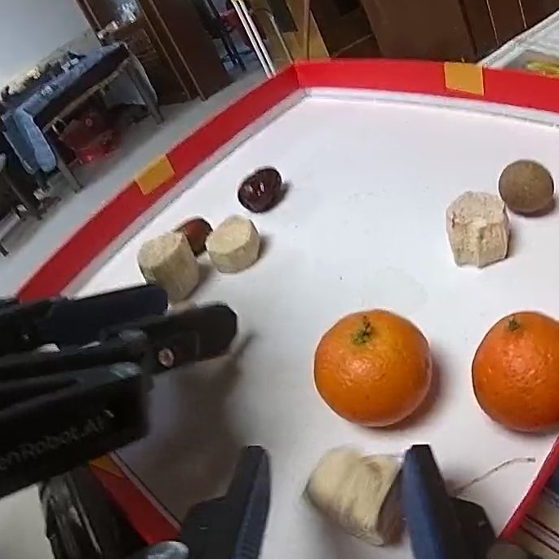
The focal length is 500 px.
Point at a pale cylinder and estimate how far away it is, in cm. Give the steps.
Position in the image: (356, 494)
Edge pixels: (349, 533), (364, 451)
Size in the image = √((364 − 349)² + (533 − 451)²) = 83 px
True size ≈ 2.1 cm
Distance = focal length × true size / size in the image = 500 × 2.1 / 83 = 12.7 cm
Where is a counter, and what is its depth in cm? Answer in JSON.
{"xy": [428, 2], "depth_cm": 126.9}
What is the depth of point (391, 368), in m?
0.136
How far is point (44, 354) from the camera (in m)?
0.119
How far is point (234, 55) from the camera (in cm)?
343.7
